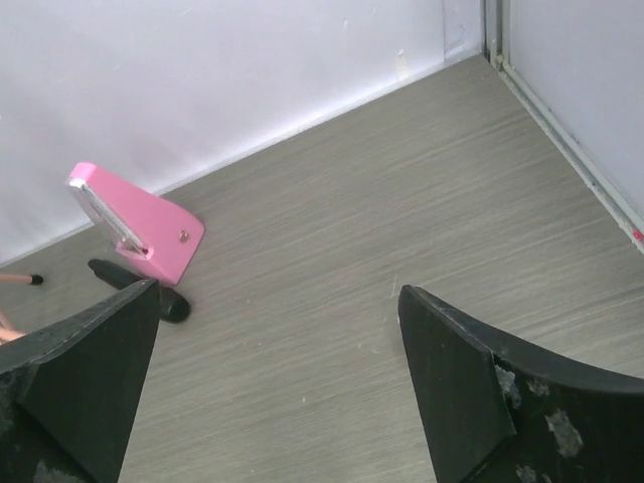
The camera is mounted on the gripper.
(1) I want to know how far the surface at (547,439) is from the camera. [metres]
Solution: 0.067 m
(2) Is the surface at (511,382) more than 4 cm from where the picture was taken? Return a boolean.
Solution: True
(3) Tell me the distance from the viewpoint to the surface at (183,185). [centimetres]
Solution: 73.7 cm
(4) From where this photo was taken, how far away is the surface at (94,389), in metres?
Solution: 0.097 m
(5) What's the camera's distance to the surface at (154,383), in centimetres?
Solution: 55.2 cm
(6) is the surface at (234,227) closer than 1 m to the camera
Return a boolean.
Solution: True
